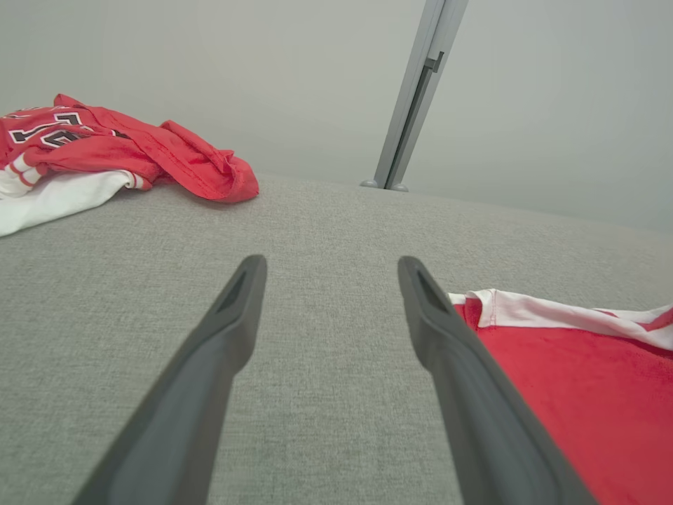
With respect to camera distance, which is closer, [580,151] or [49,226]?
[49,226]

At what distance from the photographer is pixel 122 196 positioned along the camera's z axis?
0.31 meters

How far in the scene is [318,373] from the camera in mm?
201

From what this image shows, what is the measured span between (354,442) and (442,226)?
0.25m

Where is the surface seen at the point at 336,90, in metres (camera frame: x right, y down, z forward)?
(0.001, -0.292, 0.608)

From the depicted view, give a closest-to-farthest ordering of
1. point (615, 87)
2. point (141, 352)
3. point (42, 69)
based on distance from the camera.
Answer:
1. point (141, 352)
2. point (42, 69)
3. point (615, 87)

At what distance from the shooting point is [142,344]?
0.20 meters

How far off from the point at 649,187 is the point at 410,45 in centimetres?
66.4

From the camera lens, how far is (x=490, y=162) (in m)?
0.71

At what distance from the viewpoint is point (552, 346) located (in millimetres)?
232

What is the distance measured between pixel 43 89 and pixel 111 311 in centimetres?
60.7

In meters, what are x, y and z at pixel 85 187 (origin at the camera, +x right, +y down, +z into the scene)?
(-0.209, -0.054, 0.282)

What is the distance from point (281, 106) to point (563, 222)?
0.49 m

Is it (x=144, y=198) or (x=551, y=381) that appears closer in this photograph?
(x=551, y=381)

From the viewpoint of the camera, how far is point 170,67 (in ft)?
1.86

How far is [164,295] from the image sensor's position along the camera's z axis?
22.6 cm

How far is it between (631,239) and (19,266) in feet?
2.15

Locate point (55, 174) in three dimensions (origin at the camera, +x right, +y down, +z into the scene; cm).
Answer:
(-23.5, -6.5, 28.1)

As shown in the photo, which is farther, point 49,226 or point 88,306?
point 49,226

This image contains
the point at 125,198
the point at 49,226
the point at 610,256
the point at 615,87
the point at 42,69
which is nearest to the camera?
the point at 49,226

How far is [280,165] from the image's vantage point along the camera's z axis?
2.261 feet

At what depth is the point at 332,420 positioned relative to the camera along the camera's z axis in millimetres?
182

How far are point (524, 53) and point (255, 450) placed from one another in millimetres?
717
